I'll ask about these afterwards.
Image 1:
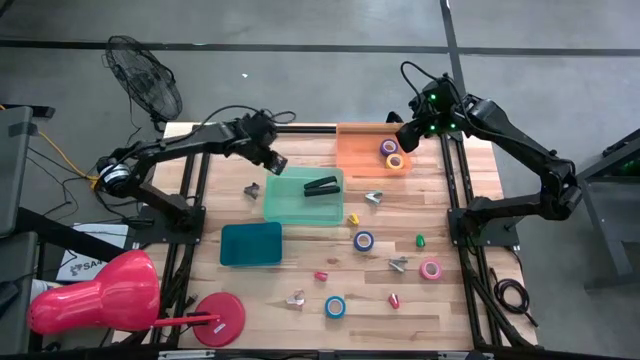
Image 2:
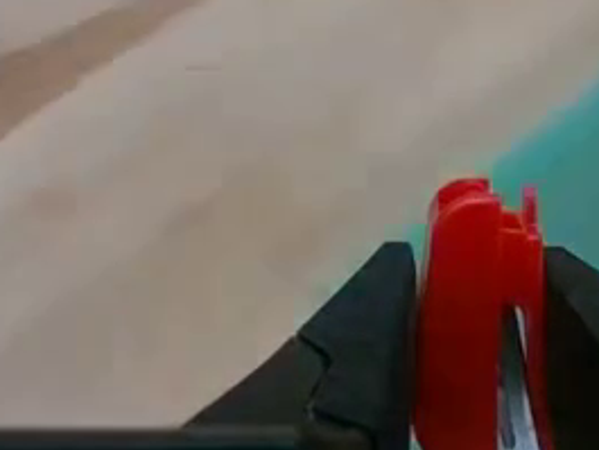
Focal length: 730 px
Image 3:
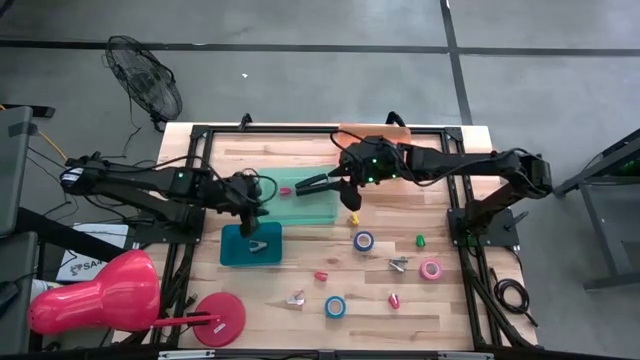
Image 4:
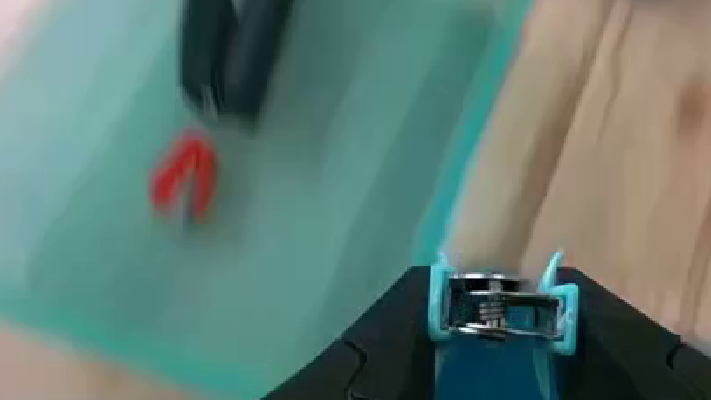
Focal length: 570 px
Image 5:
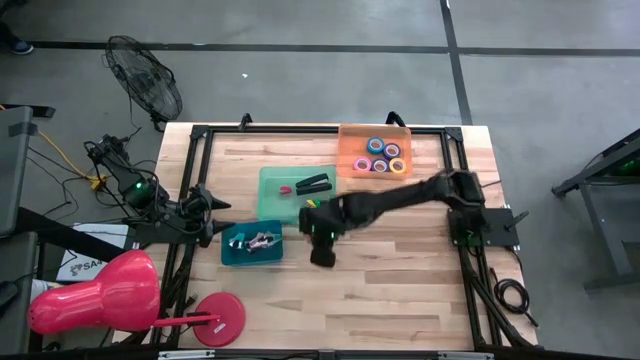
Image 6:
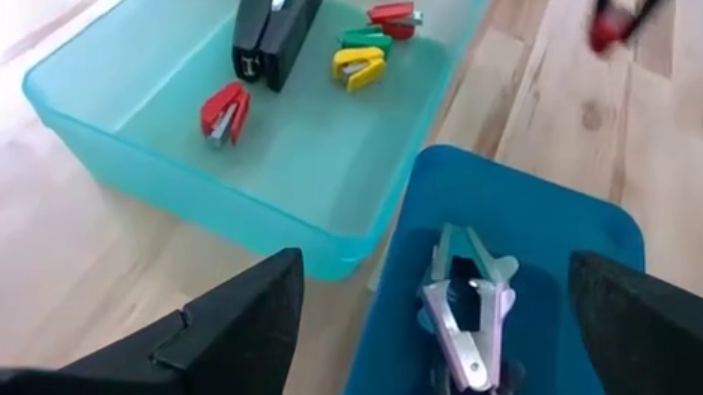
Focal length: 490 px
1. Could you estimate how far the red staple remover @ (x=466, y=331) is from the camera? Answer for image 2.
About 93 mm.
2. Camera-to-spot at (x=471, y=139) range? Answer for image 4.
About 308 mm.
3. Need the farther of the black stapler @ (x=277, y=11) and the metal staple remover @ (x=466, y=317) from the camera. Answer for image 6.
The black stapler.
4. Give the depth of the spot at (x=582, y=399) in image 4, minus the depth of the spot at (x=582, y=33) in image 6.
-374 mm.
